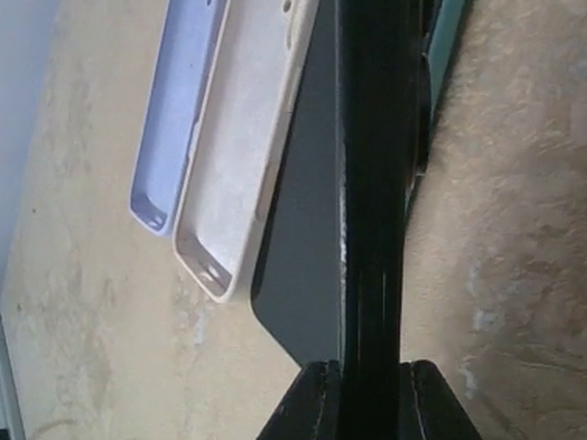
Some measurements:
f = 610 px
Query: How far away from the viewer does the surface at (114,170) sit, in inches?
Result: 17.8 in.
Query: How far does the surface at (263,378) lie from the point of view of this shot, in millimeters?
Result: 250 mm.
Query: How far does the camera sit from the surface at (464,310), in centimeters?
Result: 16.3 cm.
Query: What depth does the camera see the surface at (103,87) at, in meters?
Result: 0.501 m.
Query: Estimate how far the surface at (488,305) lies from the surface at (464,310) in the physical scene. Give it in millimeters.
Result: 8 mm.
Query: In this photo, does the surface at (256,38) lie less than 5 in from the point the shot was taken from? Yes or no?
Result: No.
